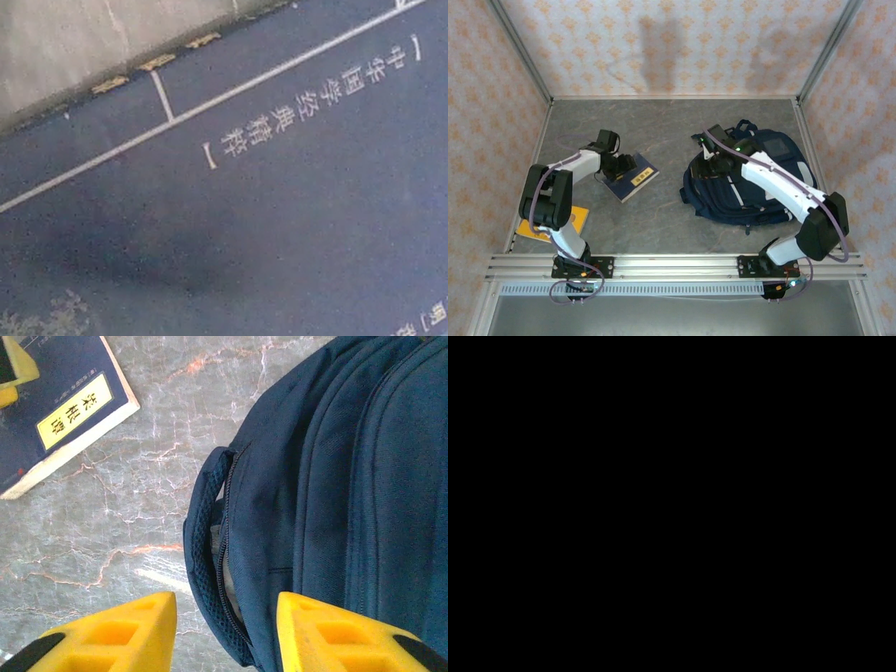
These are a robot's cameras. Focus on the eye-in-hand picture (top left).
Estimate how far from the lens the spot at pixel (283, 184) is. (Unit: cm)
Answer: Around 10.7 centimetres
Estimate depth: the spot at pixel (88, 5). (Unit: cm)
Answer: Around 8.9 centimetres
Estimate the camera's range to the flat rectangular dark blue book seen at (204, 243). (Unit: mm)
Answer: Around 102 millimetres
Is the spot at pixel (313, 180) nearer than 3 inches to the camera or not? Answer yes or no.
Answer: No
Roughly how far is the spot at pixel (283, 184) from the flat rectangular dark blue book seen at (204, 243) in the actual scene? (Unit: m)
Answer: Around 0.019 metres
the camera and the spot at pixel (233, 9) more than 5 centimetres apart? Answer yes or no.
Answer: Yes
